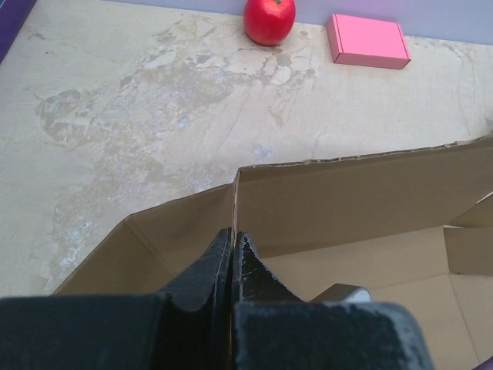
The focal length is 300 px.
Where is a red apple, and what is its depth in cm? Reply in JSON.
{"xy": [267, 18], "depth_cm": 42.0}
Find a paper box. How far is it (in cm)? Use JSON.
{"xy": [362, 42], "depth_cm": 48.3}
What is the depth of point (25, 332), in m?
0.030
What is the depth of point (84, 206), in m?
0.338
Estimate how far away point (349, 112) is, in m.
0.460
